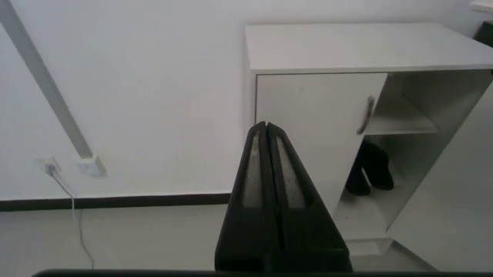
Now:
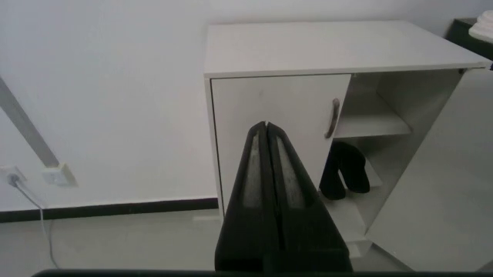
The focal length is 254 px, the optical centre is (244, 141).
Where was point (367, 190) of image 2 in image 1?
[391, 187]
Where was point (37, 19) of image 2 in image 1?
[87, 19]
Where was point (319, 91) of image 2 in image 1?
[355, 89]
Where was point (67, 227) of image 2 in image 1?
[96, 216]
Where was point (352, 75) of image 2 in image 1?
[388, 73]
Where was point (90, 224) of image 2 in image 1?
[117, 214]
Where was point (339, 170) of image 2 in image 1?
[362, 168]
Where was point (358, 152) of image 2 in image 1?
[381, 151]
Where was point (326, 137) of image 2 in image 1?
[359, 133]
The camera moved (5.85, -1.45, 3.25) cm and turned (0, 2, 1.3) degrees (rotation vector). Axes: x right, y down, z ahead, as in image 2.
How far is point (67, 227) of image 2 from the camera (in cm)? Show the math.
In image 1: (96, 216)
Lens distortion: small
Corrected for the turn = (96, 216) rotated by (0, -2, -1.3) degrees = (86, 221)
Shift in x = 86 - 67 = 19 px
Pixels from centre = 86 - 244 = -158 px
Depth = (focal length × move right - pixels from centre × move ahead) / shift = (254 × 5.85 - (-158) × 3.25) / 19 = (1485.9 - (-513.5)) / 19 = 1999.4 / 19 = 105.2 cm
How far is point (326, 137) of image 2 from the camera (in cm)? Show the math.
In image 1: (359, 133)
Lens distortion: small
Corrected for the turn = (359, 133) rotated by (0, -2, -1.3) degrees = (348, 131)
Shift in x = 348 - 326 = 22 px
Pixels from centre = 348 - 244 = 104 px
Depth = (focal length × move right - pixels from centre × move ahead) / shift = (254 × 5.85 - 104 × 3.25) / 22 = (1485.9 - 338) / 22 = 1147.9 / 22 = 52.2 cm
